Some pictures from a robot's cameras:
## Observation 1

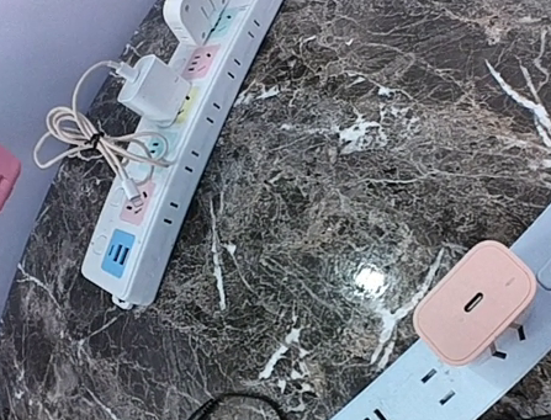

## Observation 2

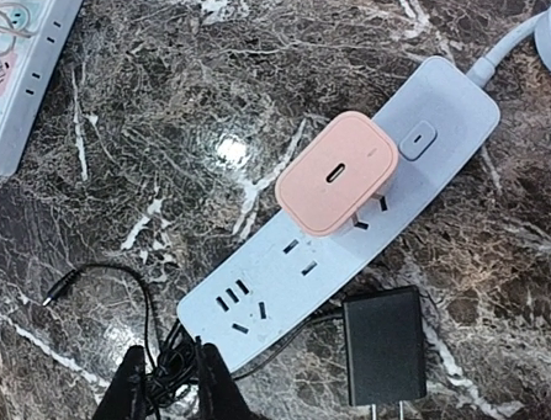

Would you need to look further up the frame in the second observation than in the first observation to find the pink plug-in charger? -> yes
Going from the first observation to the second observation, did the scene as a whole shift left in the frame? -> yes
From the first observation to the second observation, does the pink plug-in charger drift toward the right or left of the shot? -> left
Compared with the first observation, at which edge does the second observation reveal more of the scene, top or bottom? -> bottom
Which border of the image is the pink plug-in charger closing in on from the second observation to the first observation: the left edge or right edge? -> right edge
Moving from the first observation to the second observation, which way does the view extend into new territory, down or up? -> down
